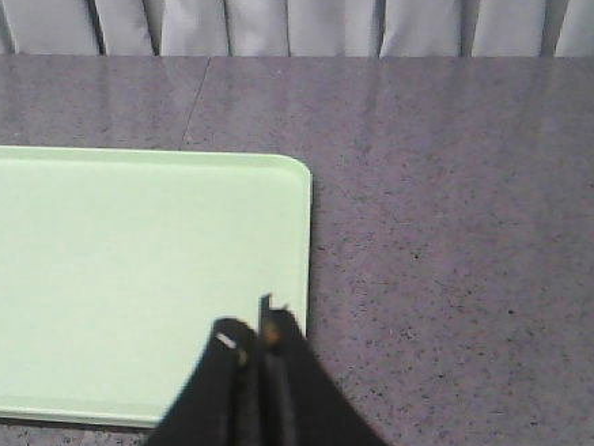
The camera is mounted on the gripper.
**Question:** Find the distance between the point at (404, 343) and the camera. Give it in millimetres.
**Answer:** 398 millimetres

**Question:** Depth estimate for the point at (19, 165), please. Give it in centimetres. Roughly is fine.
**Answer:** 54 centimetres

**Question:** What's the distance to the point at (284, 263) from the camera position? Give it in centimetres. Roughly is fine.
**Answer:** 45 centimetres

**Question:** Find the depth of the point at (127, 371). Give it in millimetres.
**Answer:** 371 millimetres

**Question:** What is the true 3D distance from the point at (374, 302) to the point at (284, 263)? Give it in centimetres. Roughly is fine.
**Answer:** 7 centimetres

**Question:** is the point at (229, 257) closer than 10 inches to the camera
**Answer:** no

